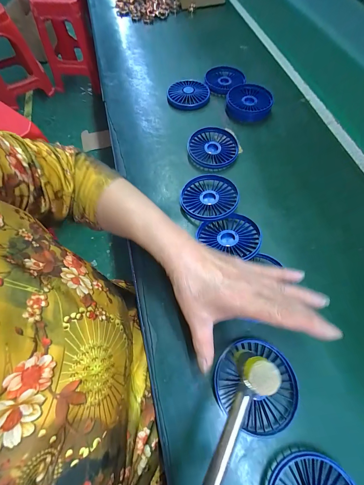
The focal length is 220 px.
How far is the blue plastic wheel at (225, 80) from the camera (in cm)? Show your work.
Opposite edges: (204, 80), (245, 80)
Actual size ≈ 9.1 cm
Size in the image = 245 - 204 = 41 px
Depth = focal length · actual size / size in the image = 220 · 9.1 / 41 = 48.8 cm
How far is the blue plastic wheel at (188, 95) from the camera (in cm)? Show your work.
Opposite edges: (166, 95), (210, 95)
Actual size ≈ 9.2 cm
Size in the image = 210 - 166 = 44 px
Depth = focal length · actual size / size in the image = 220 · 9.2 / 44 = 46.0 cm
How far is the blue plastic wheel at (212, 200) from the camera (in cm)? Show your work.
Opposite edges: (179, 198), (239, 198)
Actual size ≈ 9.2 cm
Size in the image = 239 - 179 = 60 px
Depth = focal length · actual size / size in the image = 220 · 9.2 / 60 = 33.7 cm
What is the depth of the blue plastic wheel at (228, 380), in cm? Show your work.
Opposite edges: (255, 338), (256, 436)
Actual size ≈ 10.7 cm
Size in the image = √((256 - 255)² + (436 - 338)²) = 98 px
Depth = focal length · actual size / size in the image = 220 · 10.7 / 98 = 24.0 cm
